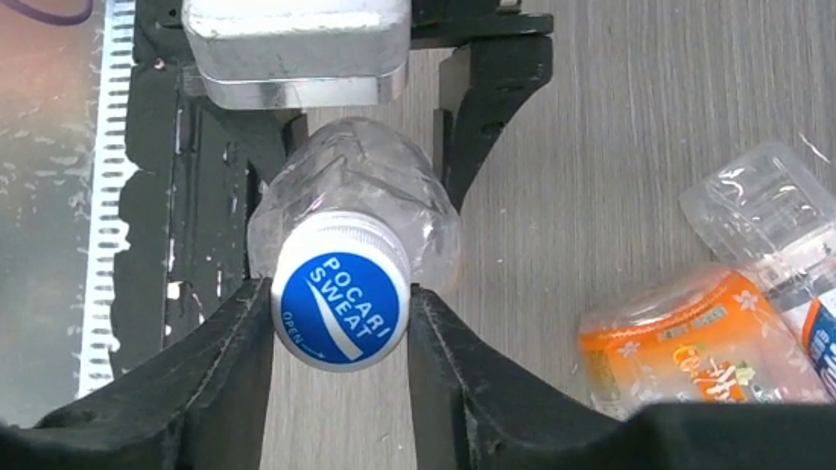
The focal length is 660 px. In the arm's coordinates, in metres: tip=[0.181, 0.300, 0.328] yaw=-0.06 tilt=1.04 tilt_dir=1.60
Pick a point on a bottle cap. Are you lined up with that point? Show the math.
Bottle cap: pixel (341, 282)
Going straight down, the gripper lands at: (338, 298)
Gap right in the picture: about 0.003 m
Gap up in the picture: about 0.002 m
Picture right, in the arm's axes = (cos(yaw), sin(yaw)) = (cos(-0.06), sin(-0.06)) = (0.998, -0.060)
Picture up, in the arm's axes = (-sin(yaw), cos(yaw)) = (0.060, 0.998)
Move = gap right * picture right + gap up * picture up = 0.003 * (0.998, -0.060) + 0.002 * (0.060, 0.998) = (0.003, 0.002) m
Target = tip + move = (0.181, 0.300) + (0.003, 0.002) = (0.184, 0.302) m
Length of the move = sqrt(0.003^2 + 0.002^2) = 0.004 m
Lined up (within 0.02 m)? 0.004 < 0.02, so yes
